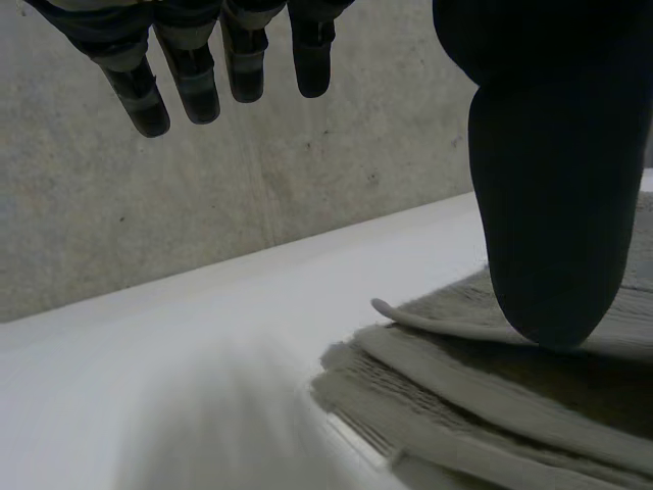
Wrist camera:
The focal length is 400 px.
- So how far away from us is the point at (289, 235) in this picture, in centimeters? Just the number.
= 68.5
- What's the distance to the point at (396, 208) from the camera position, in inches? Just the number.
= 30.2
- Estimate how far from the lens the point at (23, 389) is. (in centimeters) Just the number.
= 35.9
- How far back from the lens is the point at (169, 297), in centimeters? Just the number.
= 51.9
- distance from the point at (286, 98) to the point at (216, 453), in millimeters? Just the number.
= 534
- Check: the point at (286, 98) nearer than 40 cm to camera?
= No
